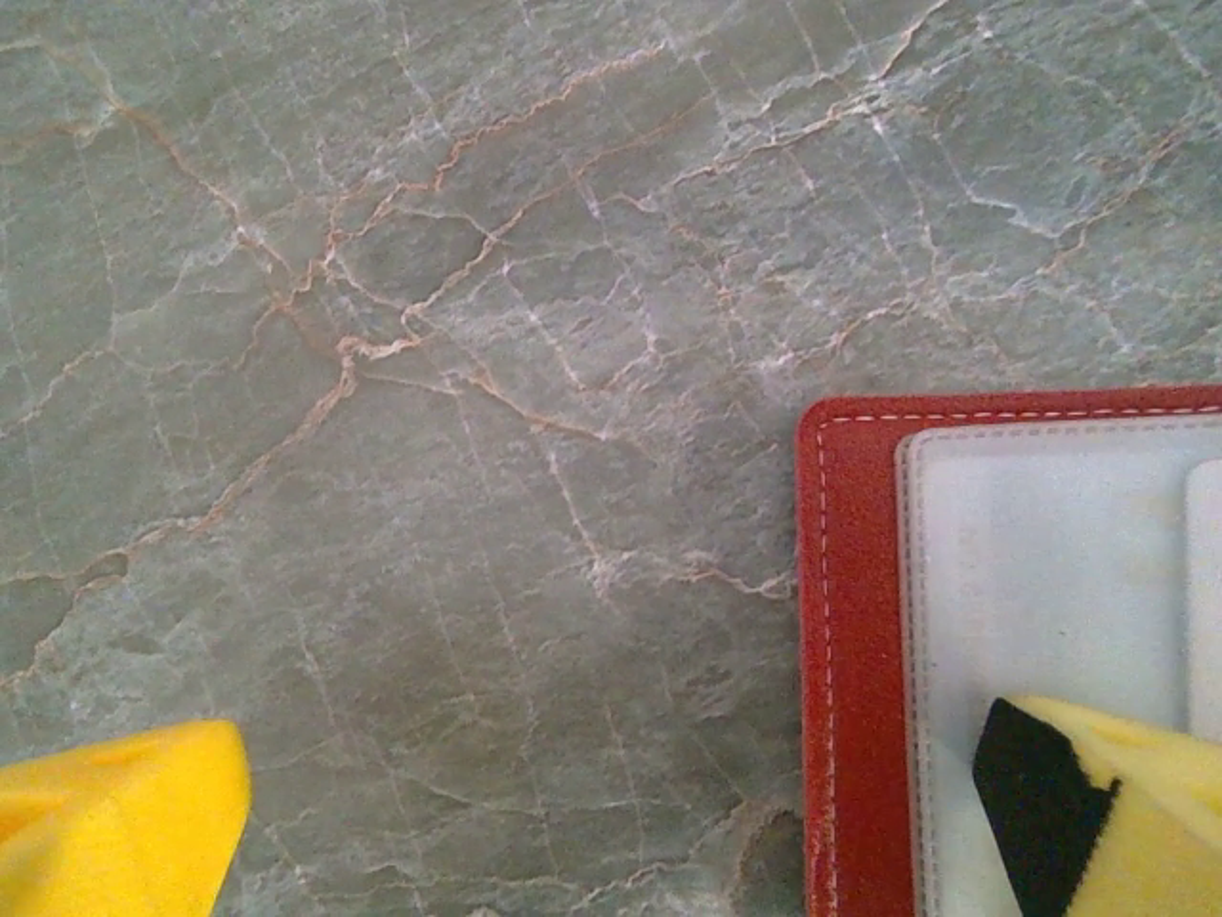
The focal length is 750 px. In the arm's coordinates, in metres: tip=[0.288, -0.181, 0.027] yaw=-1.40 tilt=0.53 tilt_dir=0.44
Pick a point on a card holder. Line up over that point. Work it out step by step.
Card holder: at (1045, 554)
Going straight down, the gripper lands at: (631, 700)
Offset right in the picture ≈ 0.055 m
Offset up in the picture ≈ 0.022 m
Picture right, in the arm's axes = (cos(yaw), sin(yaw)) = (cos(-1.40), sin(-1.40)) = (0.170, -0.985)
Picture up, in the arm's axes = (-sin(yaw), cos(yaw)) = (0.985, 0.170)
Move = offset right × picture right + offset up × picture up = 0.055 × (0.170, -0.985) + 0.022 × (0.985, 0.170) = (0.031, -0.050) m
Target = tip + move = (0.288, -0.181) + (0.031, -0.050) = (0.319, -0.231) m
Length of the move = √(0.031² + (-0.050)²) = 0.059 m
Already lined up (within 0.02 m)? 0.059 ≥ 0.02, so no
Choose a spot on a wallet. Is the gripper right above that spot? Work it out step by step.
Wallet: at (999, 545)
Going straight down, the gripper lands at: (631, 700)
Offset right in the picture ≈ 0.049 m
Offset up in the picture ≈ 0.024 m
Picture right, in the arm's axes = (cos(yaw), sin(yaw)) = (cos(-1.40), sin(-1.40)) = (0.170, -0.985)
Picture up, in the arm's axes = (-sin(yaw), cos(yaw)) = (0.985, 0.170)
Move = offset right × picture right + offset up × picture up = 0.049 × (0.170, -0.985) + 0.024 × (0.985, 0.170) = (0.032, -0.044) m
Target = tip + move = (0.288, -0.181) + (0.032, -0.044) = (0.320, -0.225) m
Length of the move = √(0.032² + (-0.044)²) = 0.054 m
Lined up (within 0.02 m)? 0.054 ≥ 0.02, so no
